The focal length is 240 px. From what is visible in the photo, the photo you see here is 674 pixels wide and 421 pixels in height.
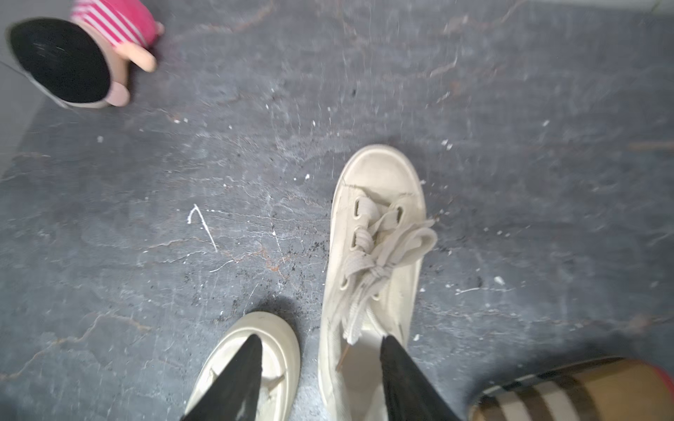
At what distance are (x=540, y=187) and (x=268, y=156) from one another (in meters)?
0.32

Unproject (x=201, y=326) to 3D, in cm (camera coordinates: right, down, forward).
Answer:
(-14.6, 12.8, 28.0)

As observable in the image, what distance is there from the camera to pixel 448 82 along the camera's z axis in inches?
11.73

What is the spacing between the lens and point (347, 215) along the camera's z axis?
0.749 feet

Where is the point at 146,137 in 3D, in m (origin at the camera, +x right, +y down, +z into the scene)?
(-0.261, -0.100, 0.345)

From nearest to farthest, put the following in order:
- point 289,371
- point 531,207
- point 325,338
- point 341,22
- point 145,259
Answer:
point 325,338, point 289,371, point 531,207, point 145,259, point 341,22

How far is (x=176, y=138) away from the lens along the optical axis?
0.34m

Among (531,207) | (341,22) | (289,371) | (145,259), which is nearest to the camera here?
(289,371)

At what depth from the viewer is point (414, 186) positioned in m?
0.23

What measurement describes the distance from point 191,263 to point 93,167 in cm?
21.8

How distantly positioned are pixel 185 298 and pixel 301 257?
15.1 centimetres

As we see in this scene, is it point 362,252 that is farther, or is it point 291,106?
point 291,106

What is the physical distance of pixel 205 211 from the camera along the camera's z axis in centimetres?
30.9

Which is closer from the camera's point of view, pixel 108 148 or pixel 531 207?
pixel 531 207

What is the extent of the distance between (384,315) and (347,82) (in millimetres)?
271

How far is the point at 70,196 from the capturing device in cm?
34.4

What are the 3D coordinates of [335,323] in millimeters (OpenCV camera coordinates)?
(8, 82, 183)

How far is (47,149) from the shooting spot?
14.47 inches

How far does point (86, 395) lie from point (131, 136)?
0.32 metres

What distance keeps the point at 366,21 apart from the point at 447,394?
1.431 ft

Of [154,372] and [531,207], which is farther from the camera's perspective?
[154,372]

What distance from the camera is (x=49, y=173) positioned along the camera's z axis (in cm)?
35.8

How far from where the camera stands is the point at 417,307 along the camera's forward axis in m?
0.25
